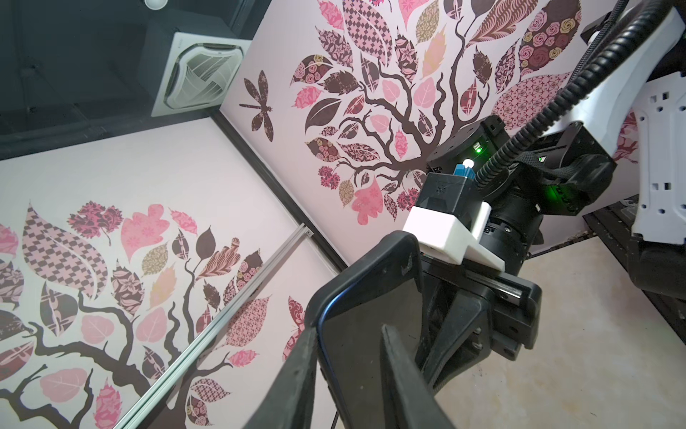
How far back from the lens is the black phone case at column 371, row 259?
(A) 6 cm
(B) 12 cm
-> (B)
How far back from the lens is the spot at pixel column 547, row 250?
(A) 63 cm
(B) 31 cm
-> (A)
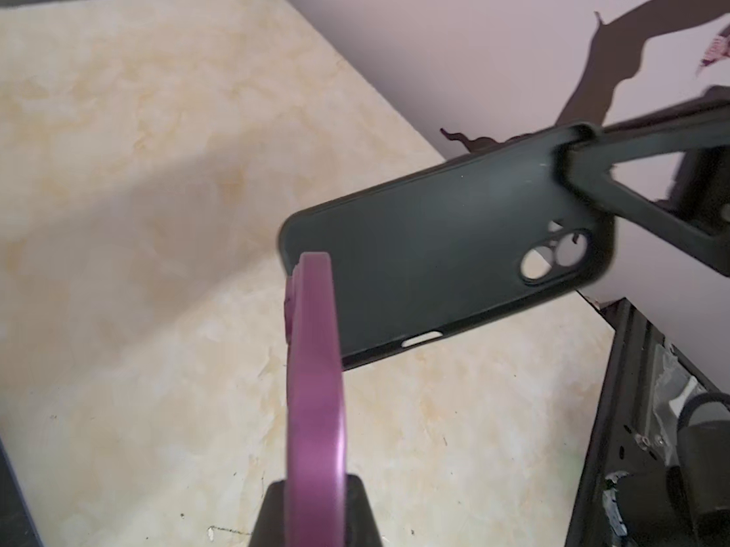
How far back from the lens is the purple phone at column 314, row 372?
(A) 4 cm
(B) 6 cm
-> (B)
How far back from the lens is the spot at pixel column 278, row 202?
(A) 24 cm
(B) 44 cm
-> (B)
